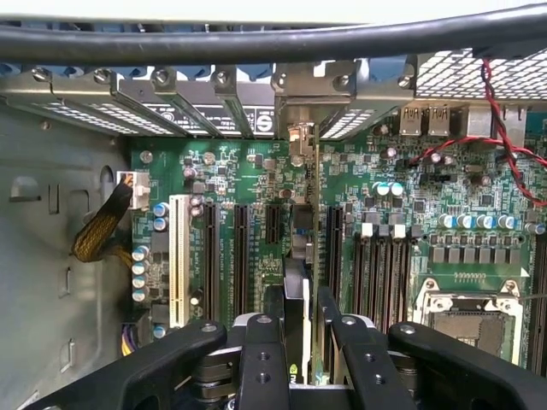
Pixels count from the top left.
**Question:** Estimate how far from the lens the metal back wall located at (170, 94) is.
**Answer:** 12 cm

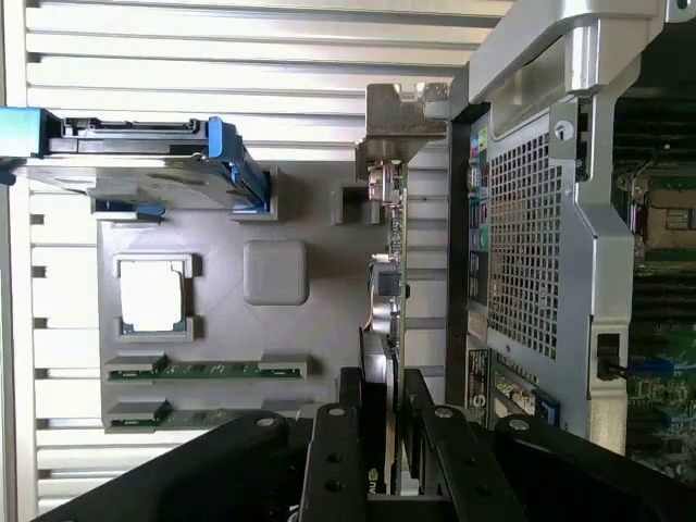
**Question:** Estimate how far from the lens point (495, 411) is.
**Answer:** 32 cm

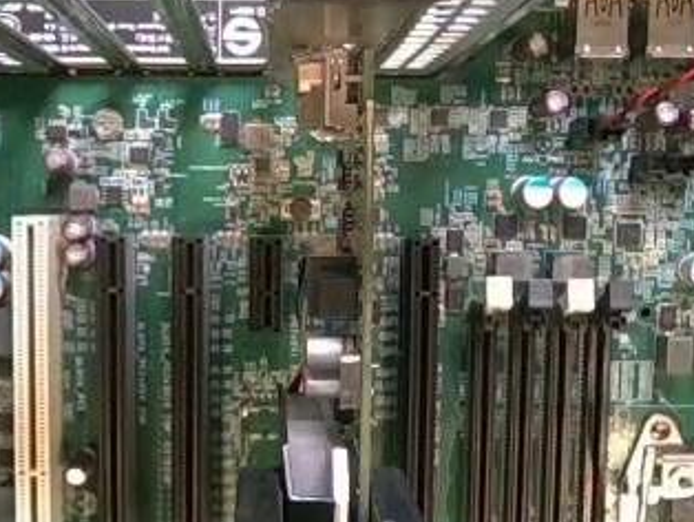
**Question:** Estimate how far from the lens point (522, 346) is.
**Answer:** 24 cm

